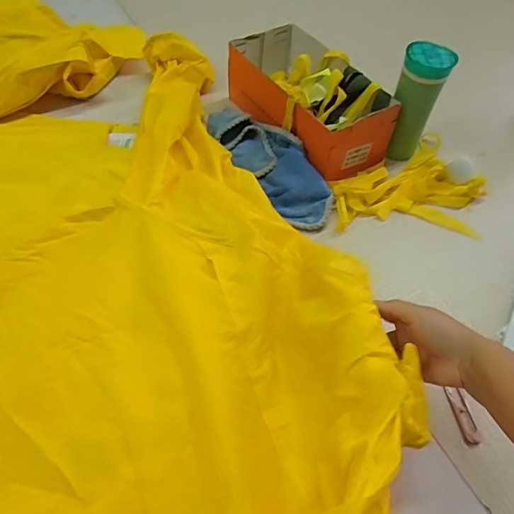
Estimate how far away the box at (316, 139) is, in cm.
77.8
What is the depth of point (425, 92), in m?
0.70
